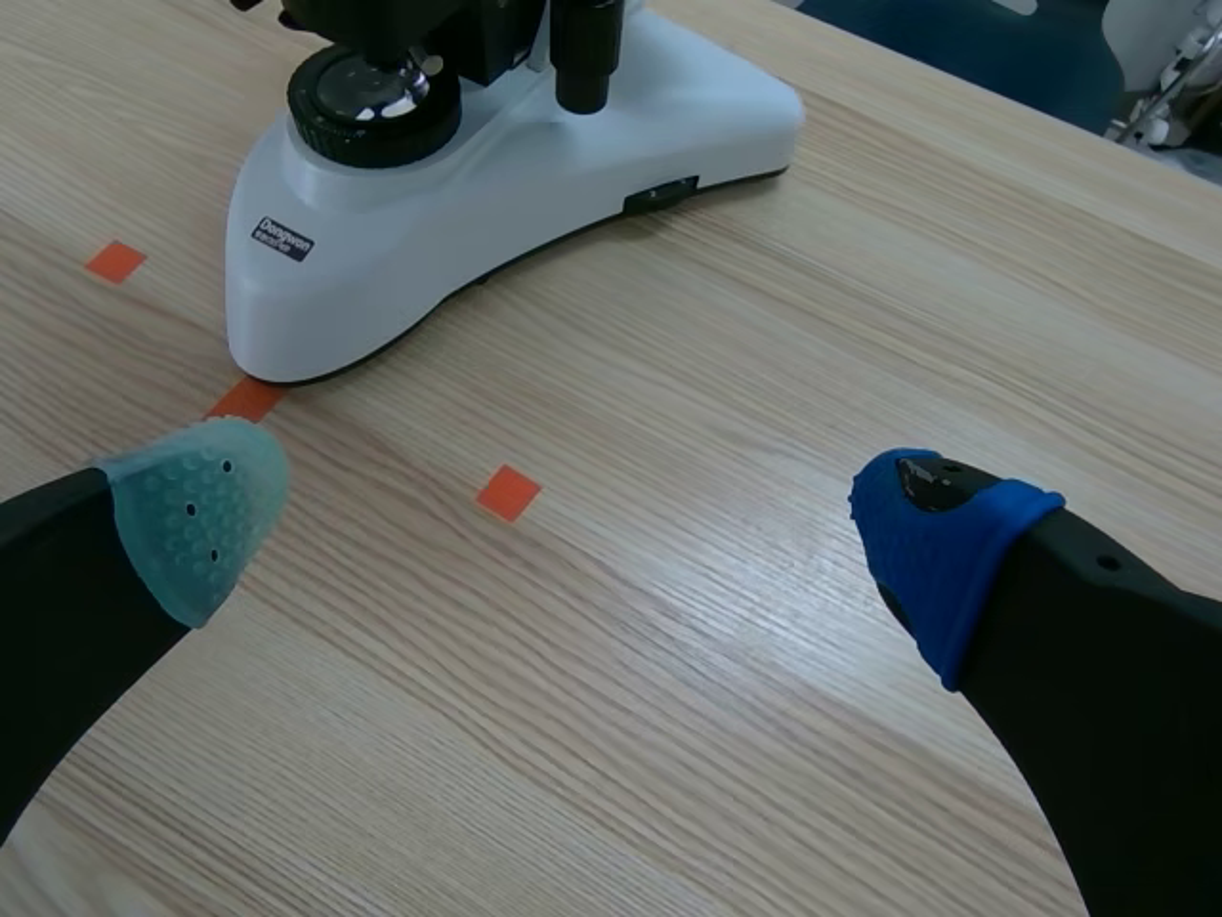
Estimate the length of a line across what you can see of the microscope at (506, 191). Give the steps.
Real size ~ 21.3 cm
Edge pixels: (233, 191), (699, 191)
Apparent size = 699 - 233 = 466 px
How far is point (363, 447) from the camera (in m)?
0.31
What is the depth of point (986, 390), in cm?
35.4
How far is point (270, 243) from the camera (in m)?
0.28
